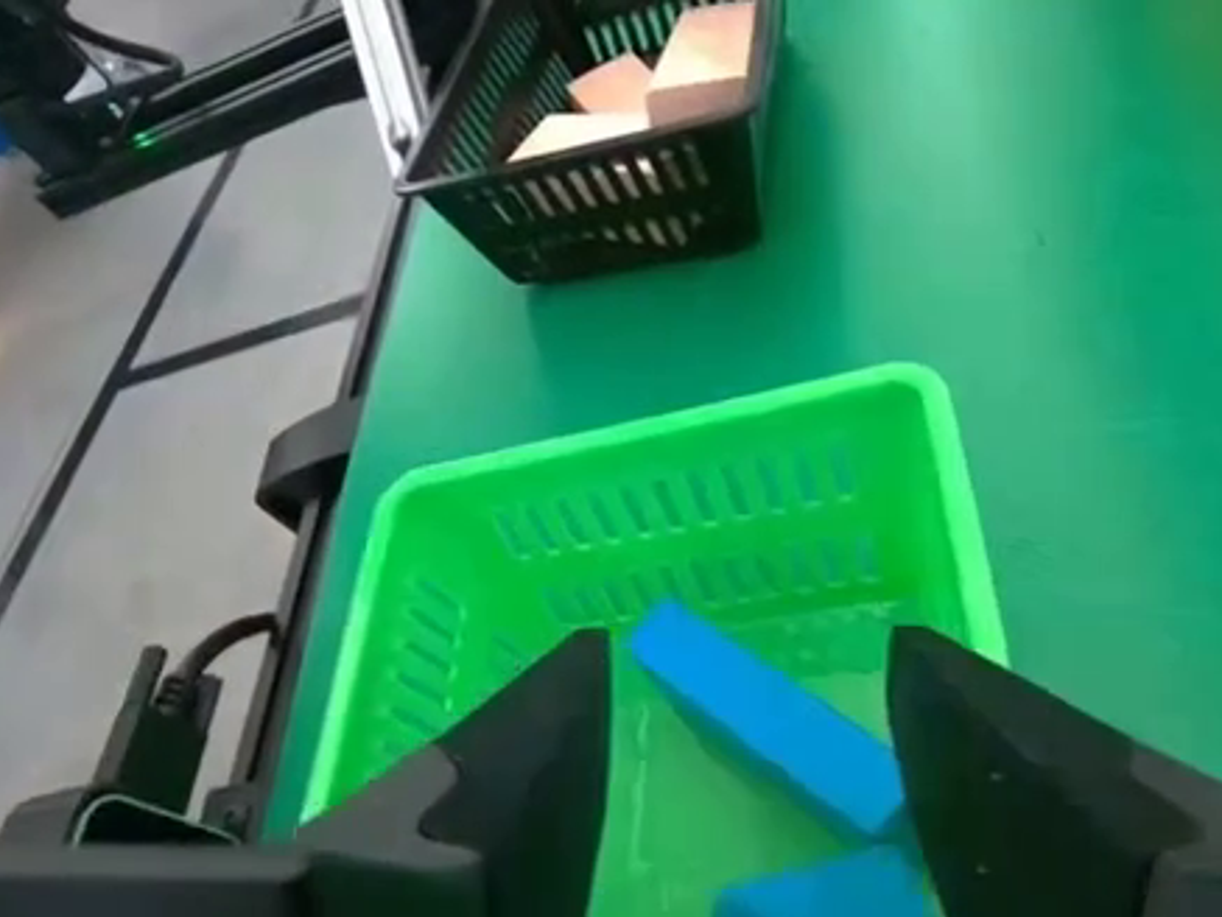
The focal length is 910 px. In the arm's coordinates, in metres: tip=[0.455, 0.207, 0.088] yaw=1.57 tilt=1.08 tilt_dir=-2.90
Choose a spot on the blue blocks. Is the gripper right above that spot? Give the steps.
Blue blocks: pixel (759, 733)
Spot straight below the gripper: (855, 801)
Error right in the image ≈ -0.015 m
Error up in the image ≈ 0.014 m
Image right, in the arm's axes = (cos(yaw), sin(yaw)) = (cos(1.57), sin(1.57)) = (0.001, 1.000)
Image up, in the arm's axes = (-sin(yaw), cos(yaw)) = (-1.000, 0.001)
Move = error right × image right + error up × image up = -0.015 × (0.001, 1.000) + 0.014 × (-1.000, 0.001) = (-0.014, -0.015) m
New position = tip + move = (0.455, 0.207) + (-0.014, -0.015) = (0.441, 0.192) m
Length of the move = √((-0.014)² + (-0.015)²) = 0.021 m
Lined up (within 0.02 m)? 0.021 ≥ 0.02, so no
